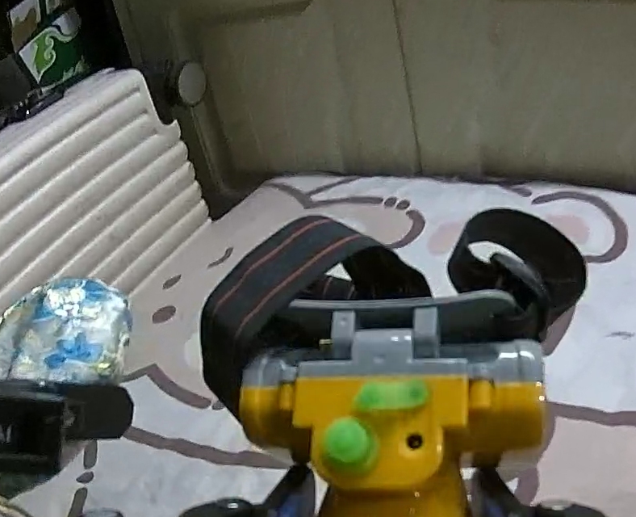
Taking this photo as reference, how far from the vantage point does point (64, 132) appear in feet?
1.66

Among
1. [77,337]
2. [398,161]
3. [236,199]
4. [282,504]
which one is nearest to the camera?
[282,504]

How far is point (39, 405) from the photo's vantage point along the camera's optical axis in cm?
14.1

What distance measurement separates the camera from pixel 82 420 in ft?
0.56

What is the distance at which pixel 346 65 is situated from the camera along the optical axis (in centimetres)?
60.6

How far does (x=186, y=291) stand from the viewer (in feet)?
1.84

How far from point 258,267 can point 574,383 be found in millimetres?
281

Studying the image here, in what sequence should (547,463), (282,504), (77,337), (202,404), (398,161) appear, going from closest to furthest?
(282,504)
(77,337)
(547,463)
(202,404)
(398,161)

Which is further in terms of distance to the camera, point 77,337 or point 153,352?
point 153,352

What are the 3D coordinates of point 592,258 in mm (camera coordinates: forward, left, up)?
(444, -218, 3)

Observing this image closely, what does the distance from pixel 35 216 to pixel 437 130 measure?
0.40 metres

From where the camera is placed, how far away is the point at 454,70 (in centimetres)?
55.3

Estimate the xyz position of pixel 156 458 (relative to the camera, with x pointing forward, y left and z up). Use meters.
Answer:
(0.389, 0.114, -0.134)

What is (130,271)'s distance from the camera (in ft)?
1.95

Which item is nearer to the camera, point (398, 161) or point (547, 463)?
point (547, 463)

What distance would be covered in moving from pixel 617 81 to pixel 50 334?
1.603 ft

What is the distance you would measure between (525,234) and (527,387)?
1.84 inches

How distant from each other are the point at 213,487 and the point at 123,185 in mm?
332

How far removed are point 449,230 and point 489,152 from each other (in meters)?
0.12

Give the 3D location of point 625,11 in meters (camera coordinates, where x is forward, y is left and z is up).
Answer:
(0.434, -0.251, 0.219)

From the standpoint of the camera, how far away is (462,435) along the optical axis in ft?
0.35

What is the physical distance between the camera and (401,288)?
0.14 m
